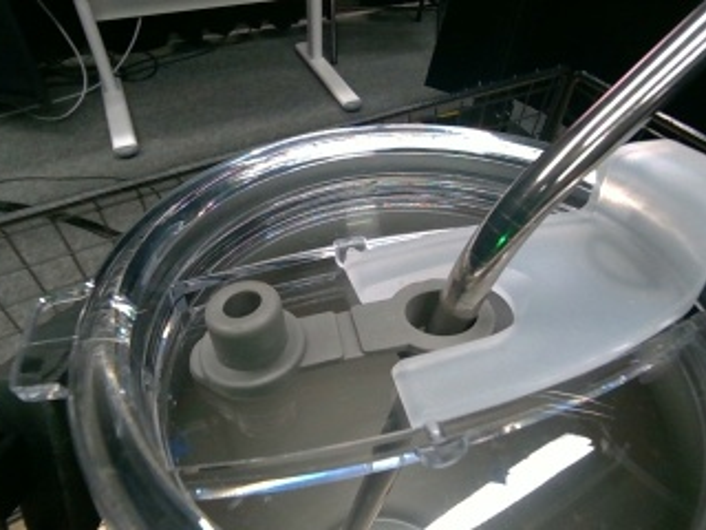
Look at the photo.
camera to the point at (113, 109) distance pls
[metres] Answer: 1.555 m
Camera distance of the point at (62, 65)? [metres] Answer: 1.655 m
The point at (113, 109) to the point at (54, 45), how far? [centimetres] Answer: 31.9 cm
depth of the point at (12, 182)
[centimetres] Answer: 136.7 cm
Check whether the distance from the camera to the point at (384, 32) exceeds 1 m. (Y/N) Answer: Y
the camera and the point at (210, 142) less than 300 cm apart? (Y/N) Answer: Y
